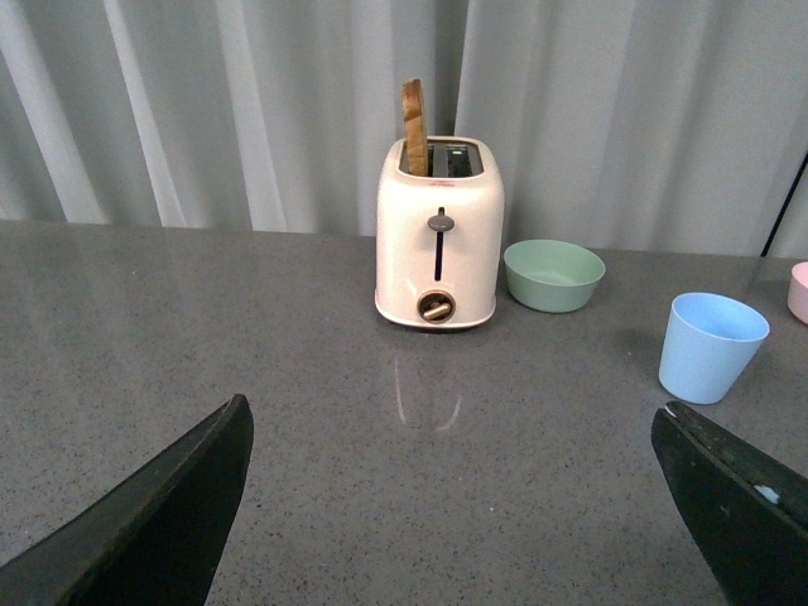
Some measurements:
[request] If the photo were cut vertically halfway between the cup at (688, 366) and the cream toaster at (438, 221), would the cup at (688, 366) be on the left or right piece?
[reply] right
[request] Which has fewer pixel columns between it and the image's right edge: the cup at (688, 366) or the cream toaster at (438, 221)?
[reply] the cup
